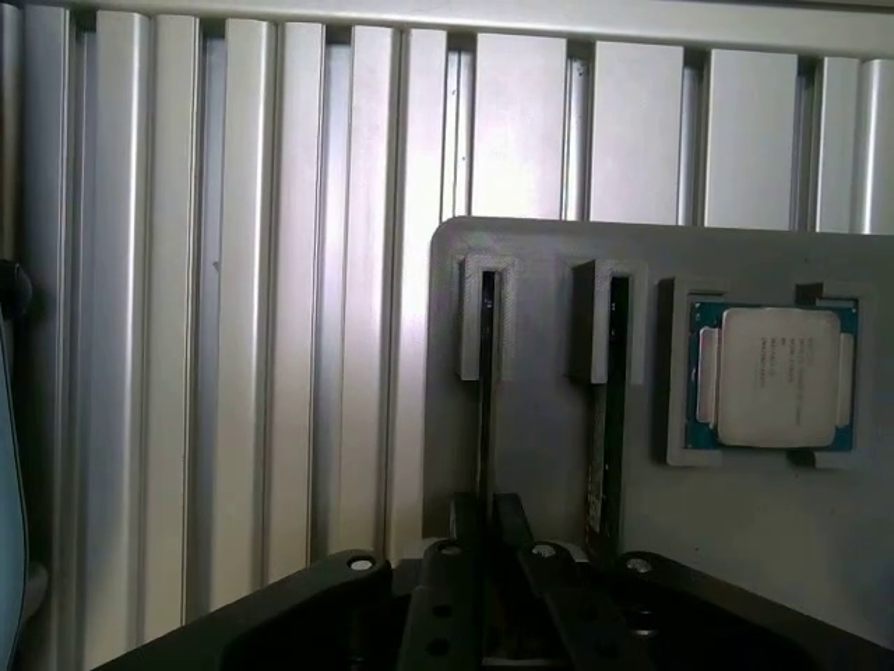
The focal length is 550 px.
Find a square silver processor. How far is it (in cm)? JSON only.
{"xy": [775, 375], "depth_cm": 16.3}
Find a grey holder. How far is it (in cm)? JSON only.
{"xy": [544, 463], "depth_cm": 17.4}
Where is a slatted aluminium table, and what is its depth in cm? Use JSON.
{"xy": [278, 350], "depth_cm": 17.9}
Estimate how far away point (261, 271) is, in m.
0.179
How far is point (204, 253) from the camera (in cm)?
17.9
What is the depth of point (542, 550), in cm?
11.1
